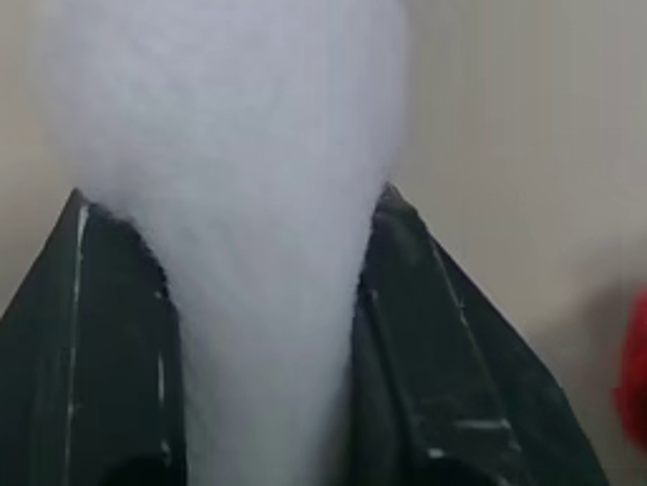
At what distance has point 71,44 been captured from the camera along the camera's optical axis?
0.073 m

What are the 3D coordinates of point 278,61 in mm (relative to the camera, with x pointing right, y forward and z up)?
(-3, 72, 13)

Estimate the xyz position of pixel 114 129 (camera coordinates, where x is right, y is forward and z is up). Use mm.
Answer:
(-15, 71, 8)

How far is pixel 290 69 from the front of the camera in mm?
72

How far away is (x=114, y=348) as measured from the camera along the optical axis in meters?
0.063

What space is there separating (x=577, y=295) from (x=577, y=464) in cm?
9.1

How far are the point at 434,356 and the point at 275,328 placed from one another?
0.010m

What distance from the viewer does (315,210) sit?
0.071m

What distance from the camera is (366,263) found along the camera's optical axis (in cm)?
7.3

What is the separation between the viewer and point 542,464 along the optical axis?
6.7 centimetres

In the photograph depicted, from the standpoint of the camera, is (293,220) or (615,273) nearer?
(293,220)

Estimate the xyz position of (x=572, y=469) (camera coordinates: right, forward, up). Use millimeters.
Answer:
(15, 68, -14)

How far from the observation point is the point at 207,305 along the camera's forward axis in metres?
0.069

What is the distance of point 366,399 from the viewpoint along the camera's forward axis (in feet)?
0.225

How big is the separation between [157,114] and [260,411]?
2.2 centimetres

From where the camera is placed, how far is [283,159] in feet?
0.230

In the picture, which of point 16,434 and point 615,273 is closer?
point 16,434

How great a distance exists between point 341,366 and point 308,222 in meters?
0.010

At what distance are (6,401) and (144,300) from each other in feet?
0.036
